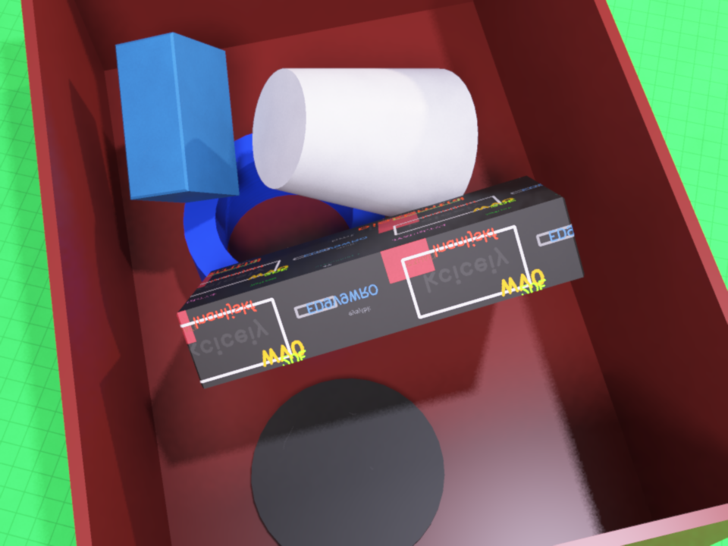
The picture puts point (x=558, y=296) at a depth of 0.555 meters.
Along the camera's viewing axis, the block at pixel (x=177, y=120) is 0.467 meters out.
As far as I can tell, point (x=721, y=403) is 0.389 meters from the camera.
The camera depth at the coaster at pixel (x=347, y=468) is 0.511 meters.
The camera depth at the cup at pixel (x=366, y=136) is 0.446 meters.
